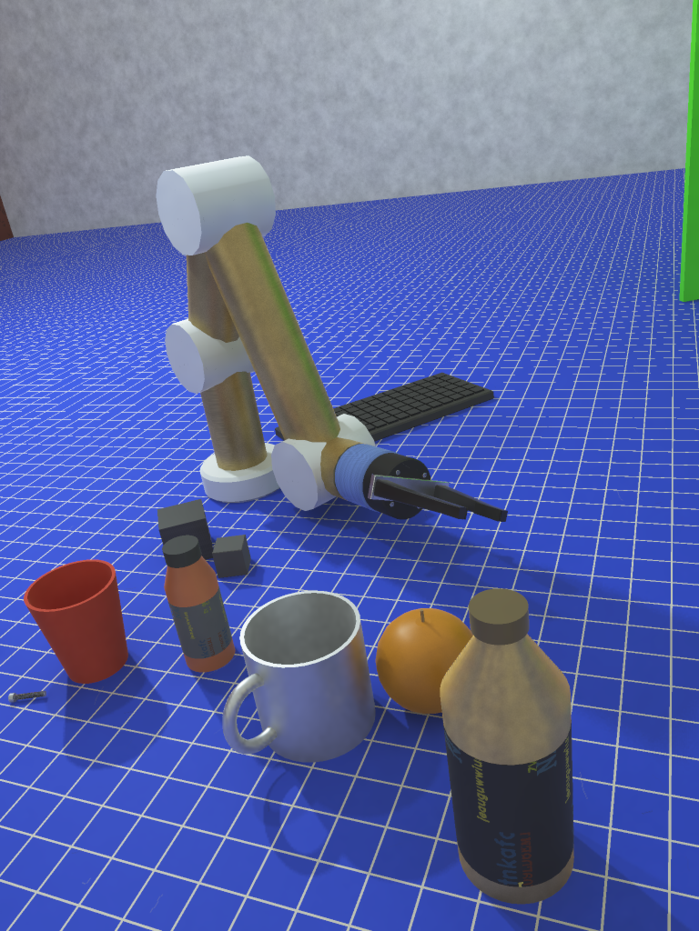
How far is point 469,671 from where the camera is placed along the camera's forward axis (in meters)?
0.393

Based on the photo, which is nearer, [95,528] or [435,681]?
[435,681]

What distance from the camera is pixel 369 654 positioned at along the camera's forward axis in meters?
0.649

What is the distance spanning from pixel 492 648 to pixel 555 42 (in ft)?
10.826

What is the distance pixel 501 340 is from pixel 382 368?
0.230m

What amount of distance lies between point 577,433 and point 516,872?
654mm

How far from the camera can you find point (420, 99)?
3.325 m

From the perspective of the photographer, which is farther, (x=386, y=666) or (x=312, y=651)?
(x=312, y=651)

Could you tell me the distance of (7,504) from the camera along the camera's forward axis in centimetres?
103.5

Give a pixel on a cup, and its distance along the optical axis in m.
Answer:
(84,624), 0.633 m

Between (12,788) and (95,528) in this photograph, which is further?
(95,528)

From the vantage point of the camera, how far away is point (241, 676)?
64.5cm

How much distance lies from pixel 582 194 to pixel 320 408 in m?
2.400

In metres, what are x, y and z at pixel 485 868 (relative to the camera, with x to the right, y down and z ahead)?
(0.077, 0.229, 0.431)

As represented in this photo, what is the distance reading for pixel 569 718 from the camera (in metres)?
0.399

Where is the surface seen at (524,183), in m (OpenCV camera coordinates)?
(0.766, -1.236, 3.327)

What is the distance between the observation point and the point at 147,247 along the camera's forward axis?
3204 millimetres

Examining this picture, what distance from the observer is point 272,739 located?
1.796ft
